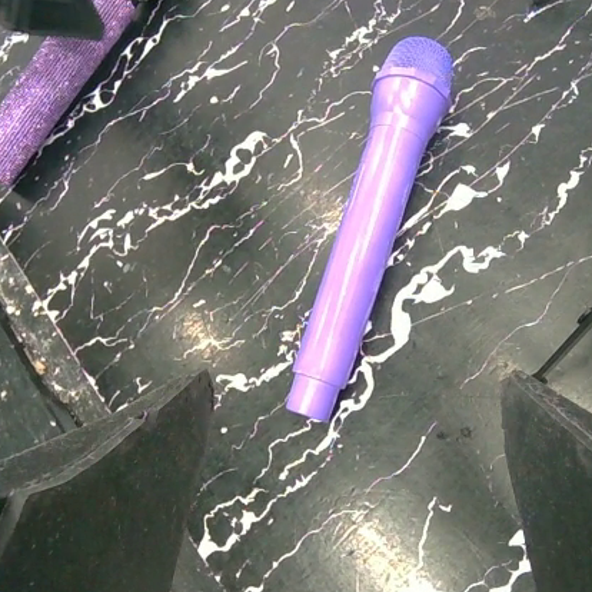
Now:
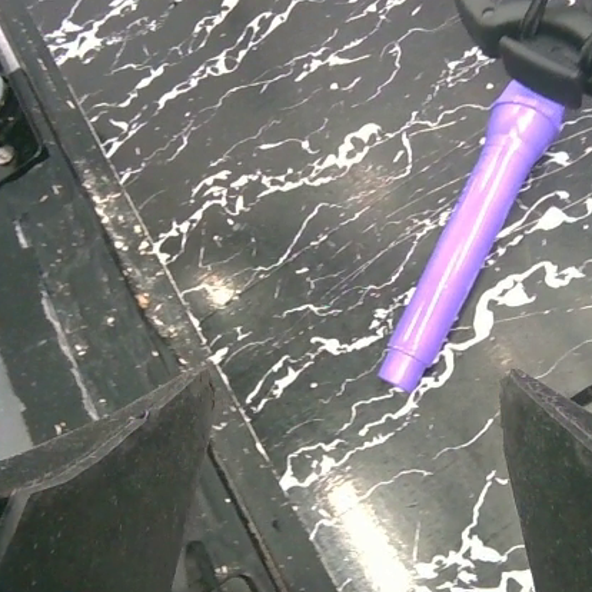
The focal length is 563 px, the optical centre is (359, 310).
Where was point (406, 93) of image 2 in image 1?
[290, 93]
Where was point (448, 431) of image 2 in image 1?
[377, 459]
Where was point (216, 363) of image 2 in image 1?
hidden
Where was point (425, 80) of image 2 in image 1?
[307, 75]
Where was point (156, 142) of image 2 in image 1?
[37, 192]
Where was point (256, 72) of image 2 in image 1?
[133, 100]
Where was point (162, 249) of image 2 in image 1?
[50, 306]
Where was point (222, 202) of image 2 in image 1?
[109, 244]
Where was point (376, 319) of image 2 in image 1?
[284, 343]
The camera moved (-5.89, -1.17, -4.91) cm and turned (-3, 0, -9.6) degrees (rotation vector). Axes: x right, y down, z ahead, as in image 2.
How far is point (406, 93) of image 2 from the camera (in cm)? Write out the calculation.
Same point in image 1: (290, 93)
Lens distortion: small
With the camera's turn undone = (290, 93) rotated by (3, 0, 9.6) degrees = (329, 50)
Shift in x = 329 - 406 = -77 px
Pixels from centre = 329 - 359 = -30 px
Depth = (focal length * move right - pixels from centre * move ahead) / shift = (563 * (-5.89) - (-30) * (-4.91)) / (-77) = (-3316.07 - 147.3) / (-77) = -3463.37 / (-77) = 45.0 cm
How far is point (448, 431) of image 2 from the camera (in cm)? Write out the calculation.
Same point in image 1: (377, 459)
Lens distortion: small
With the camera's turn undone = (377, 459) rotated by (3, 0, 9.6) degrees = (354, 429)
Shift in x = 354 - 448 = -94 px
Pixels from centre = 354 - 359 = -5 px
Depth = (focal length * move right - pixels from centre * move ahead) / shift = (563 * (-5.89) - (-5) * (-4.91)) / (-94) = (-3316.07 - 24.55) / (-94) = -3340.62 / (-94) = 35.5 cm
